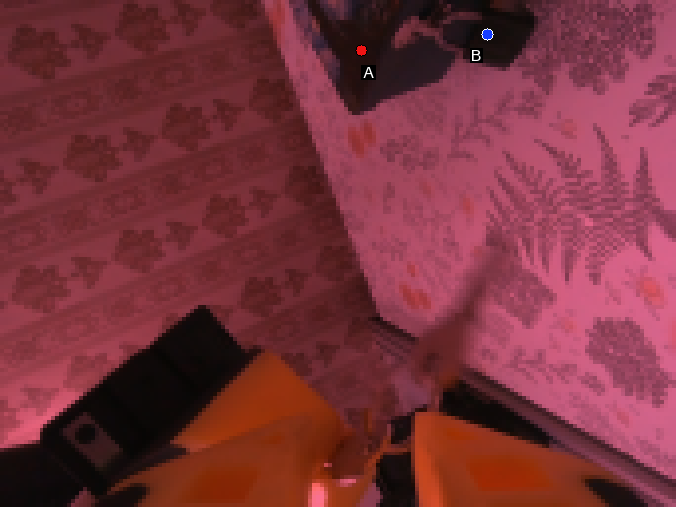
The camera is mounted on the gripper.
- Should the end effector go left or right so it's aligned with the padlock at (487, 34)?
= right
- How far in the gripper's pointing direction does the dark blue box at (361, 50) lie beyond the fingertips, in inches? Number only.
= 8.5
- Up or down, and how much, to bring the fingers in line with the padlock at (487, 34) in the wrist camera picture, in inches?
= 3.4 up
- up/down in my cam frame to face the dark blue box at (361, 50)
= up
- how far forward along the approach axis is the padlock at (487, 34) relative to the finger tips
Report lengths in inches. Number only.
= 7.6
